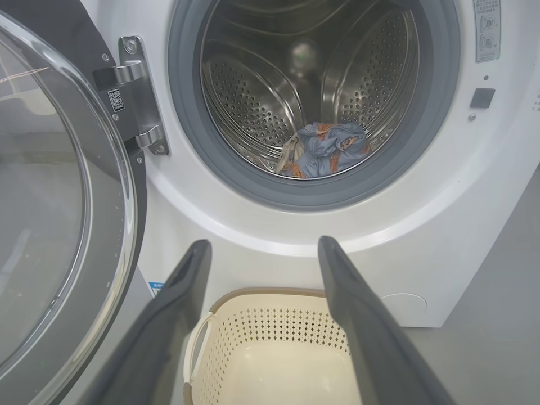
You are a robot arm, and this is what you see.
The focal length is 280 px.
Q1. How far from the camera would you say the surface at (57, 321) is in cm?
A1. The depth is 23.6 cm.

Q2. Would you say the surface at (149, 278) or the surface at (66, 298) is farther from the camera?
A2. The surface at (149, 278) is the farther one.

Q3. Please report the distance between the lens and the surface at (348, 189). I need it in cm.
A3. Close to 38.2 cm.

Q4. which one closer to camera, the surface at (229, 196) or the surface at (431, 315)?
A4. The surface at (229, 196), I think.

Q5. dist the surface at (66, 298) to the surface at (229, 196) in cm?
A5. Approximately 21.8 cm.

